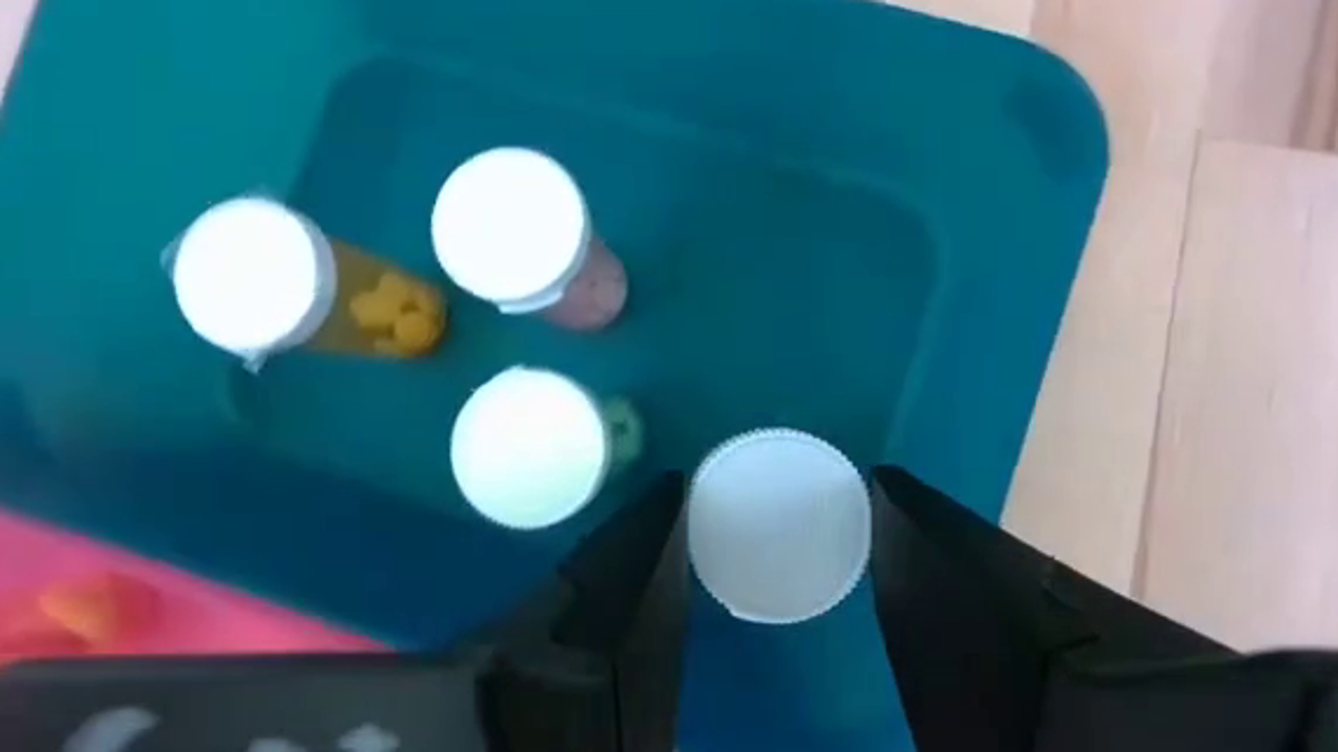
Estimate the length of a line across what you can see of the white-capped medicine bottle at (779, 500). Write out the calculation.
Actual span: about 2.7 cm
Opposite edges: (779, 427), (779, 624)
Span in pixels = 624 - 427 = 197 px
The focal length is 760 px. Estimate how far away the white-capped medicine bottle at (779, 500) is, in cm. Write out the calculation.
Depth = focal length * actual span / span in pixels = 760 * 2.7 / 197 = 10.4 cm
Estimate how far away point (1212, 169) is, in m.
0.183
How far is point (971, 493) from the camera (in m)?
0.129
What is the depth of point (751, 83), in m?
0.160
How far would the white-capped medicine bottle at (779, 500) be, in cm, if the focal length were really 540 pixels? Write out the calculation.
Depth = focal length * actual span / span in pixels = 540 * 2.7 / 197 = 7.4 cm
